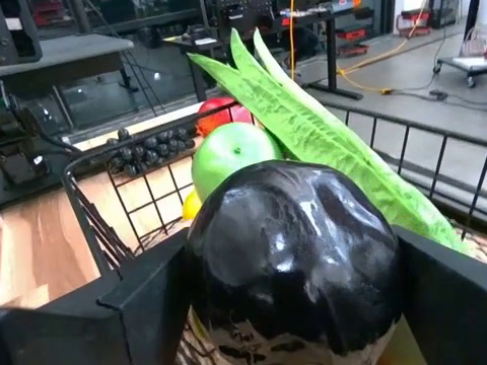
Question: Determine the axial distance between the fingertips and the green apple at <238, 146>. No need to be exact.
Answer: approximately 14 centimetres

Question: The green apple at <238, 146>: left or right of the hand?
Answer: left

